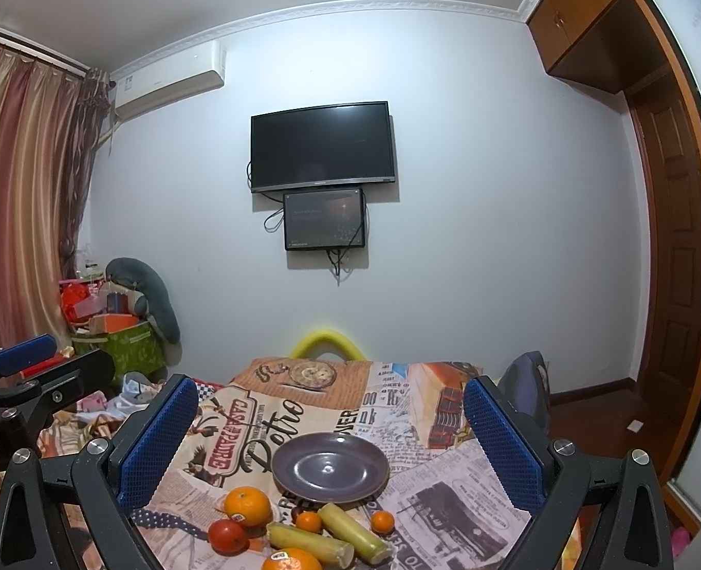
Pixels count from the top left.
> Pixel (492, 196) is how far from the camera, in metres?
Around 1.503 m
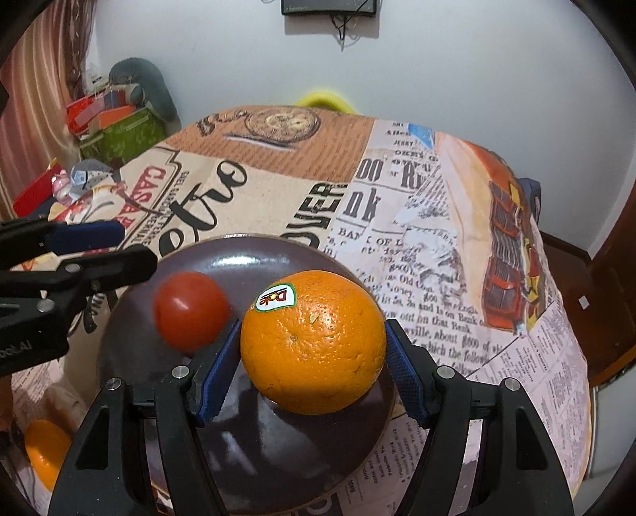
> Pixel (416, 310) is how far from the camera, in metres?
Around 0.165 m
